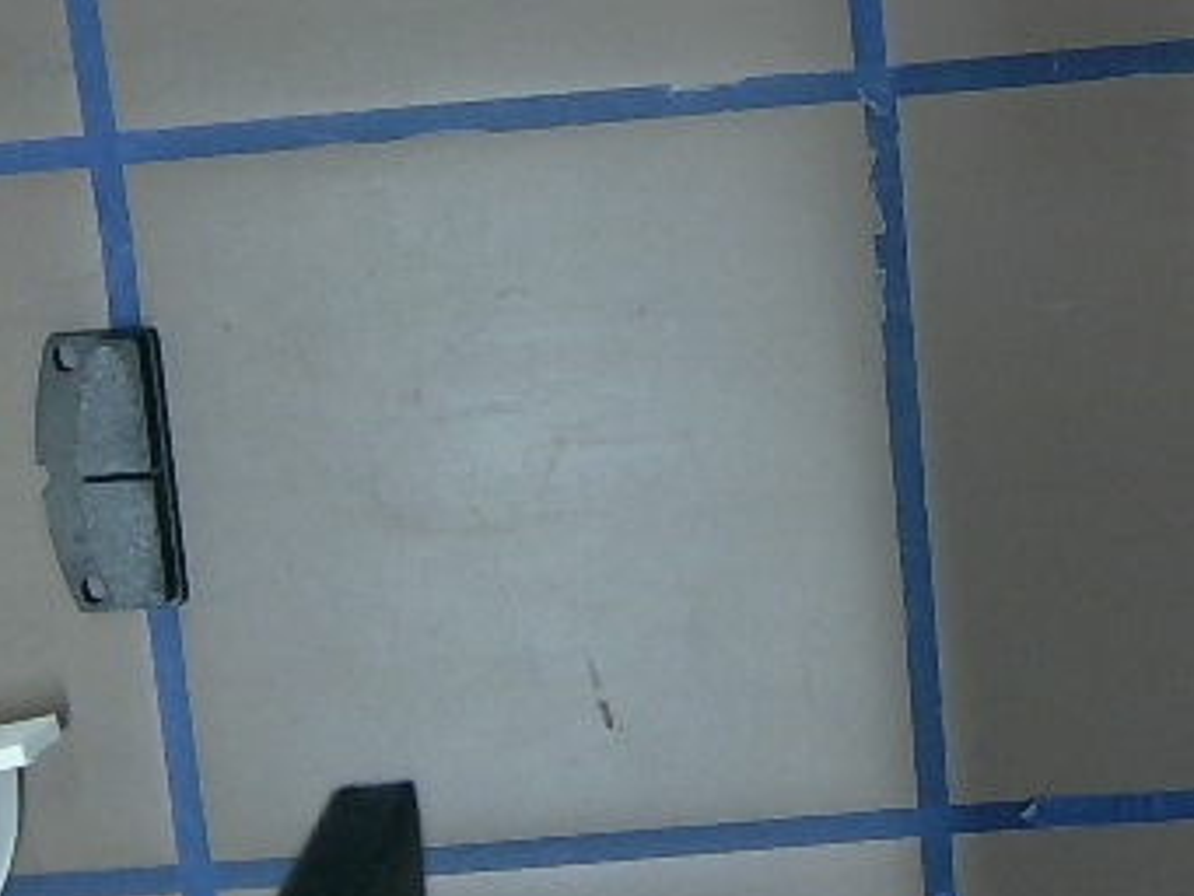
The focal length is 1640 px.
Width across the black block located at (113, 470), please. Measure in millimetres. About 41 mm across.
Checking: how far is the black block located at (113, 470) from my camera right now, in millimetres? It's 514 mm away.
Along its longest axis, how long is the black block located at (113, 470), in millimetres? About 90 mm, I think.
